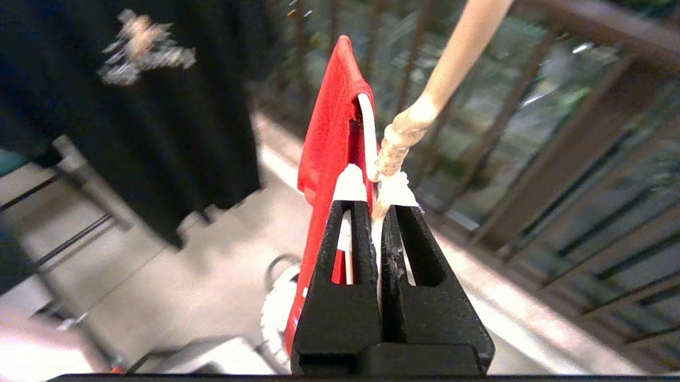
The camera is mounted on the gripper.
For this image, determine the depth of the surface at x=47, y=348. 36.3 centimetres
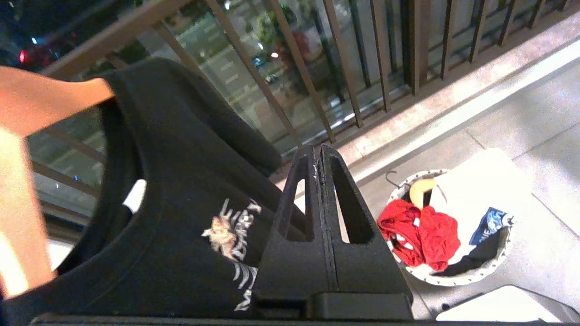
For this image, determine the depth of the surface at x=63, y=298. 20.2 centimetres
